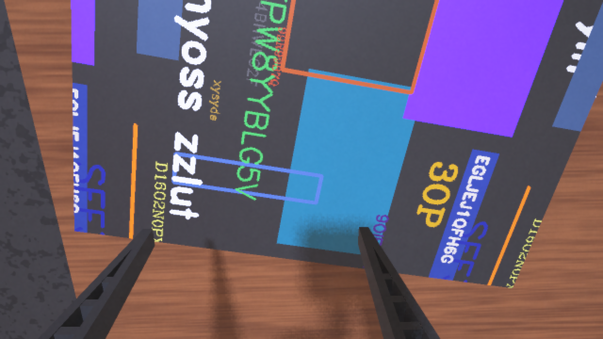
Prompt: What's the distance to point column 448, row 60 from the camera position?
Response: 0.191m.

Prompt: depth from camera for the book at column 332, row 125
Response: 0.200m.

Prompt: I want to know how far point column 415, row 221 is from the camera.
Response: 0.221m.

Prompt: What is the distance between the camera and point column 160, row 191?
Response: 0.208m.

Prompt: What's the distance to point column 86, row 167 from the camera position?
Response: 0.202m.

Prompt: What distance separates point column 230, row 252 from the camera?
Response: 0.235m.

